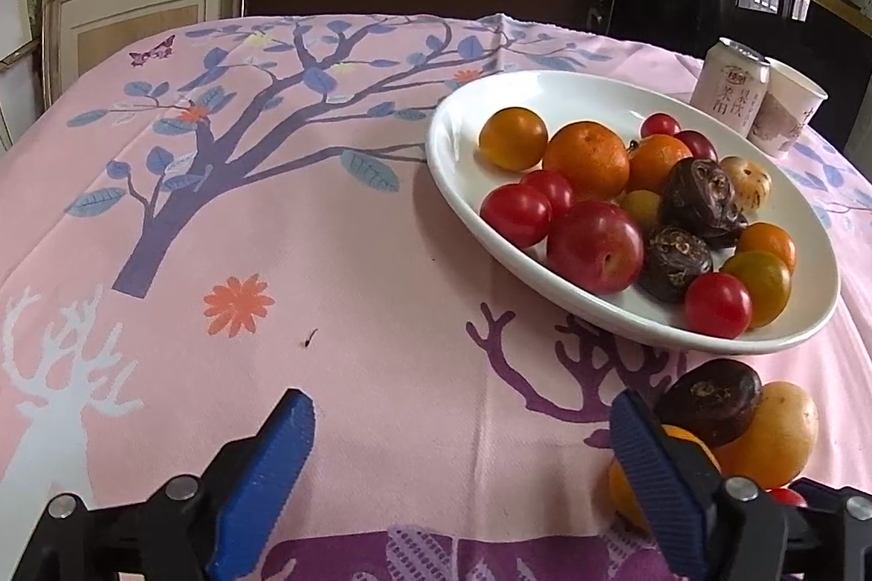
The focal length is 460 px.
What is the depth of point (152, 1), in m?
0.75
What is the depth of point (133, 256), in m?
0.19
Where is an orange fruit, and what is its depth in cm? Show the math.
Pixel: (589, 152)
Edges: (559, 130), (622, 190)
Size in the image = sqrt((622 - 559)**2 + (190 - 130)**2) = 87 px
True size ~ 4.4 cm
Distance from the camera = focal length * true size / size in the image = 460 * 4.4 / 87 = 23.3 cm
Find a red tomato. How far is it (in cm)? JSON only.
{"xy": [717, 303], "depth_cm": 16.5}
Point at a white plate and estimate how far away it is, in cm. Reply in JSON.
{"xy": [560, 96], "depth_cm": 31.2}
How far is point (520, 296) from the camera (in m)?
0.20
